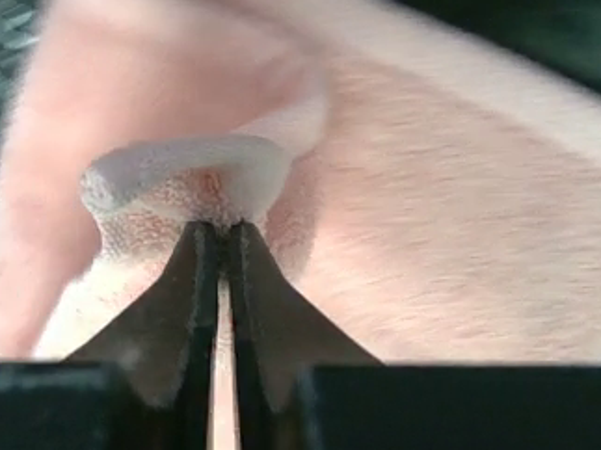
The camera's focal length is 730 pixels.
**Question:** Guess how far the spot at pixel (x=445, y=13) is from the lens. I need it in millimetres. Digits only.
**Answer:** 160

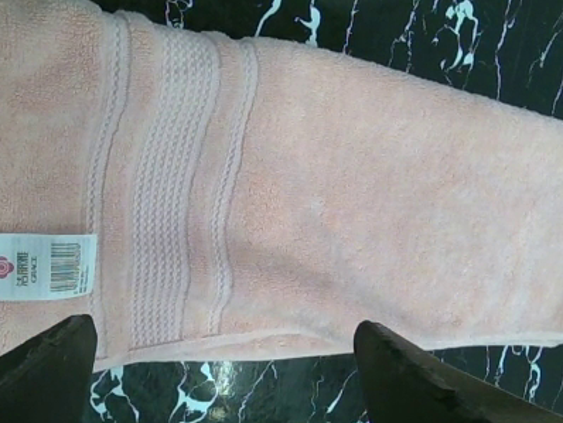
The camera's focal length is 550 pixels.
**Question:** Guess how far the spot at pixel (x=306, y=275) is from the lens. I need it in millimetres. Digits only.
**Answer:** 300

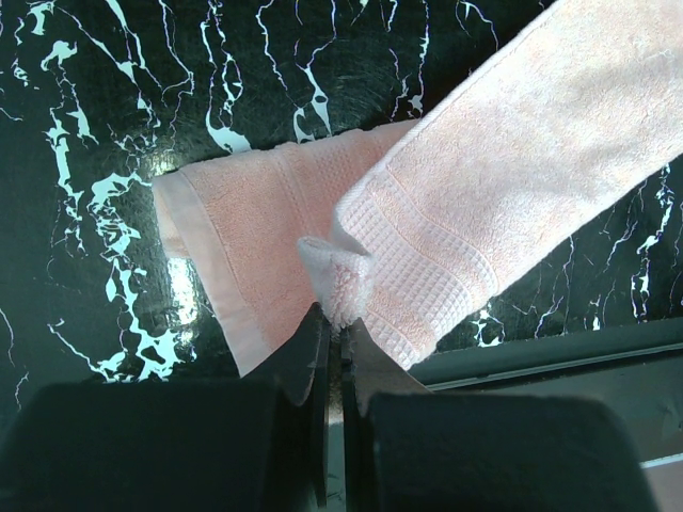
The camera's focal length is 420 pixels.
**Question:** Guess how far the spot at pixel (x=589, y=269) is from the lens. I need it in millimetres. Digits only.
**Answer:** 353

